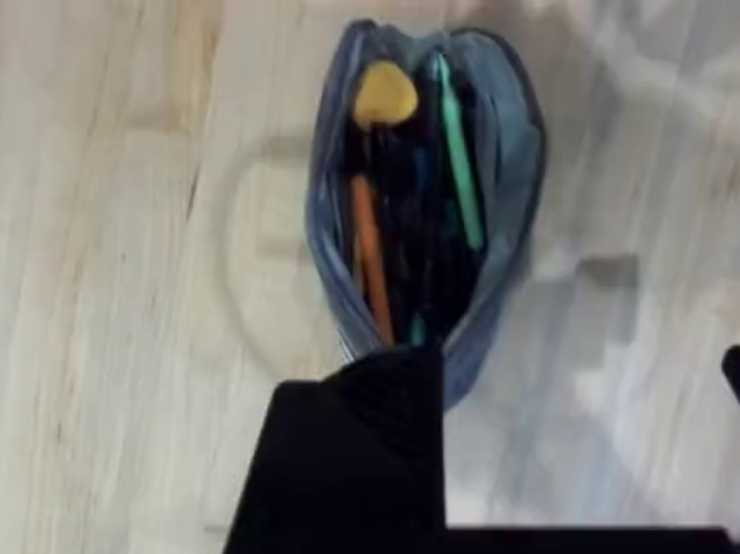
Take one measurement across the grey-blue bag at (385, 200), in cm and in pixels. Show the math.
Physical size ≈ 10.9 cm
Opposite edges: (308, 183), (528, 232)
Size in the image = √((528 - 308)² + (232 - 183)²) = 225 px
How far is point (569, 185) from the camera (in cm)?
39.4
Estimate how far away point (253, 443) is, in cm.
40.1
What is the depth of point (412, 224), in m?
0.354
